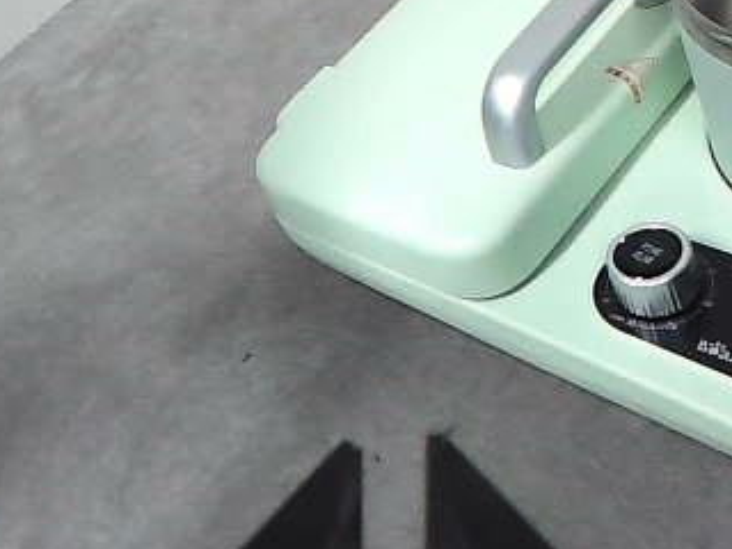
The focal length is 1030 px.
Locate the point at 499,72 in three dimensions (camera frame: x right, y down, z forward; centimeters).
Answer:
(5.5, -8.4, 42.1)

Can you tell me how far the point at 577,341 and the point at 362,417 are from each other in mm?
129

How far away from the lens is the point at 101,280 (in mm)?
643

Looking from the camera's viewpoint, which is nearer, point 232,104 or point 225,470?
point 225,470

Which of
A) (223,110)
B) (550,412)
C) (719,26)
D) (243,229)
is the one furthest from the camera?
(223,110)

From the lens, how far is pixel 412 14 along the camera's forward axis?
0.540m

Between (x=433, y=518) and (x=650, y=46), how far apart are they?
1.263ft

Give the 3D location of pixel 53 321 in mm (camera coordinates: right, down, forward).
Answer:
(-190, 28, 634)

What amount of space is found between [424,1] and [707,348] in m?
0.256

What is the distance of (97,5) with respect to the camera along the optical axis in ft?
2.962

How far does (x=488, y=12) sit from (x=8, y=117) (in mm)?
472

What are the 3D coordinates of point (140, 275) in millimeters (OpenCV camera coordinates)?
(-137, 1, 633)

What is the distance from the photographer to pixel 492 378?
48.1 cm

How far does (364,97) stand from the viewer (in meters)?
0.508

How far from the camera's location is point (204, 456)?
0.519m

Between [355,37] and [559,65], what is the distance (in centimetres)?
29.9

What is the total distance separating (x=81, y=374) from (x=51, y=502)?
0.082m

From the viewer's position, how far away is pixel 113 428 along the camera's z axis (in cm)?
55.6

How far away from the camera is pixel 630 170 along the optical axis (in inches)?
17.87

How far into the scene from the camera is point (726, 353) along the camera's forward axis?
376 millimetres

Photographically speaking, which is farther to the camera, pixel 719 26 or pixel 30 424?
pixel 30 424

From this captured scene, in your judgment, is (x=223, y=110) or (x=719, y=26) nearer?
(x=719, y=26)

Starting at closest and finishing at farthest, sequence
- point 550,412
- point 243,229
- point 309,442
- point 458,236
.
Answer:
point 458,236 → point 550,412 → point 309,442 → point 243,229
